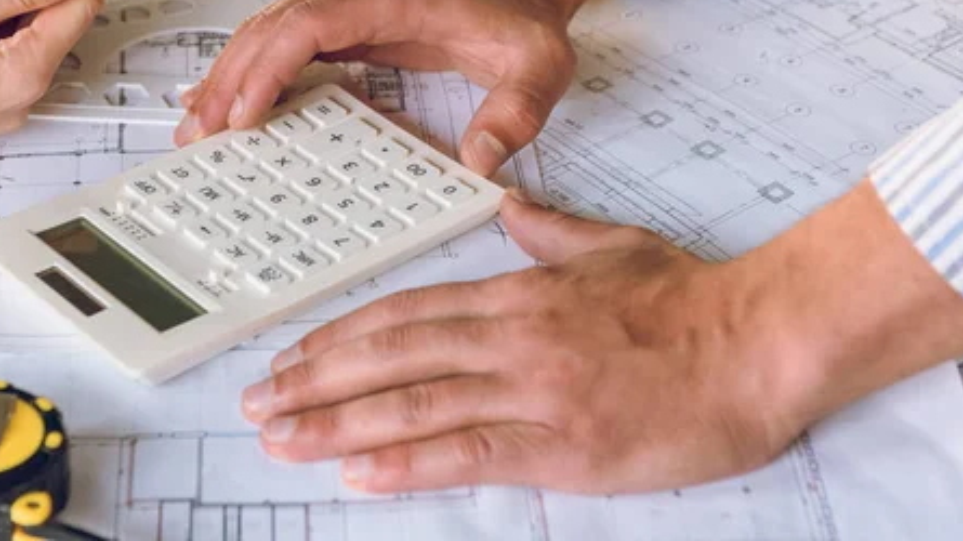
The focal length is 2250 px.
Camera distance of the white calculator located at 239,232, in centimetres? 78.5 centimetres
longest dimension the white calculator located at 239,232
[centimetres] 16.6 centimetres
